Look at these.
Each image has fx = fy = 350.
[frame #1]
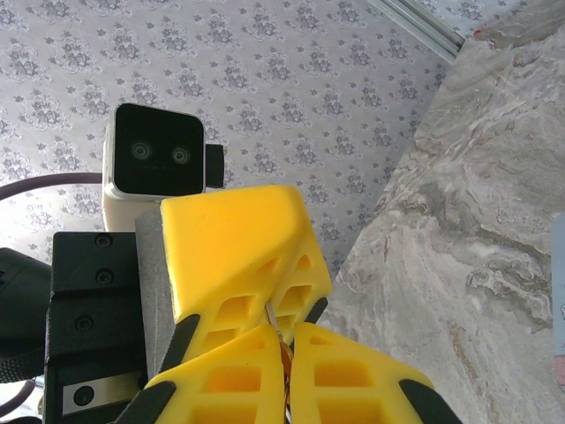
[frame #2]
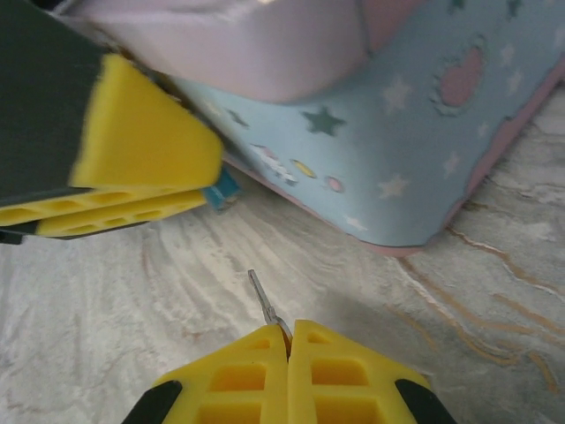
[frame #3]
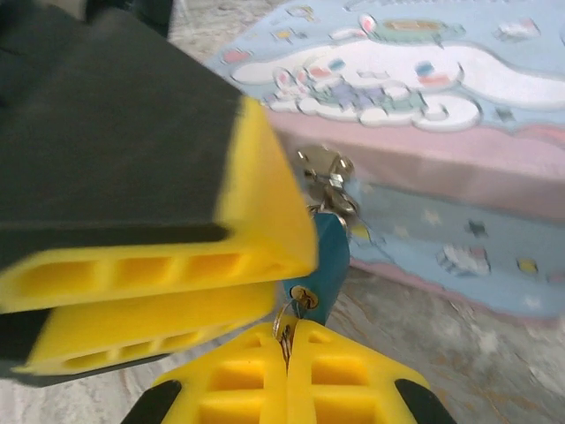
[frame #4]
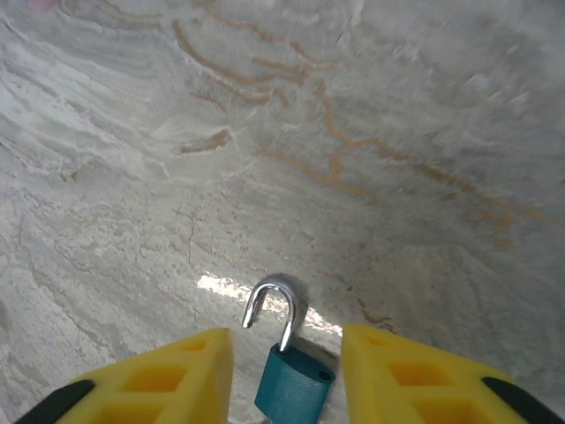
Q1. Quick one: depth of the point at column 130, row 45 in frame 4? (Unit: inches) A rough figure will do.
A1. 6 inches

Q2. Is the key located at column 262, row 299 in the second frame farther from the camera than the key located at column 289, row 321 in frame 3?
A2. yes

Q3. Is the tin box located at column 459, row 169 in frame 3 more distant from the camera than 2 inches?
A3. yes

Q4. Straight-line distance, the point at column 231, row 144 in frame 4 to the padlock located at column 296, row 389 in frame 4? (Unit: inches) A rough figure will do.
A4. 4 inches

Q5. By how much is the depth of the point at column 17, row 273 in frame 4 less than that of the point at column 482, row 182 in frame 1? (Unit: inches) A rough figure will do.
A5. 10 inches

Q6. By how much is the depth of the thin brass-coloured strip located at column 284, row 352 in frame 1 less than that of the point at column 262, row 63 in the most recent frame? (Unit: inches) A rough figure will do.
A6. 2 inches

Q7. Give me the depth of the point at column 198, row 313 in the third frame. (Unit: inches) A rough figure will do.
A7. 3 inches

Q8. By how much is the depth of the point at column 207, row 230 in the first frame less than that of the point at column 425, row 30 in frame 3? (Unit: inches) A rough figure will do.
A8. 2 inches

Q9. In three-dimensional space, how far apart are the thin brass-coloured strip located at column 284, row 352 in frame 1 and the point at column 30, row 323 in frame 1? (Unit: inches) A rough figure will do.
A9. 6 inches

